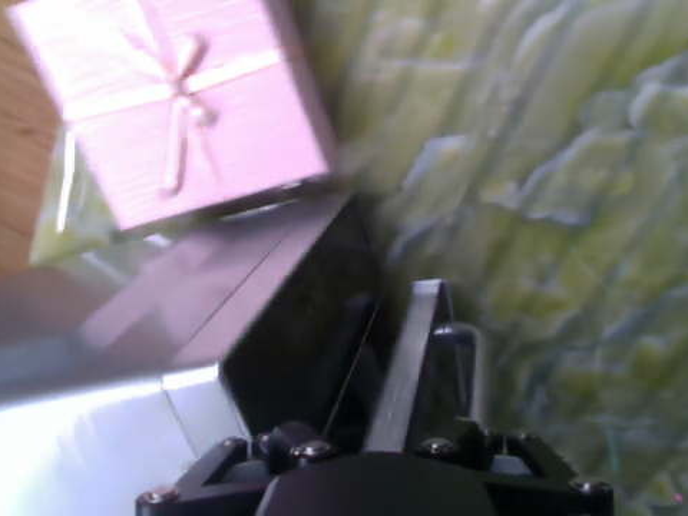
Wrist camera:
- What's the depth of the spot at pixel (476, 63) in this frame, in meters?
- 0.435 m
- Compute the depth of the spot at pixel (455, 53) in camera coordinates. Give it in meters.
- 0.436 m
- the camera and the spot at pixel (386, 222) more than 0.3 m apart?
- yes
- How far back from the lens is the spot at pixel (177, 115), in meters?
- 0.411 m
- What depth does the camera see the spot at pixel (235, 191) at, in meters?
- 0.426 m
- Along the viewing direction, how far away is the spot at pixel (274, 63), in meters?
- 0.392 m
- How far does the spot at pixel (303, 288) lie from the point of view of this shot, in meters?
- 0.335 m
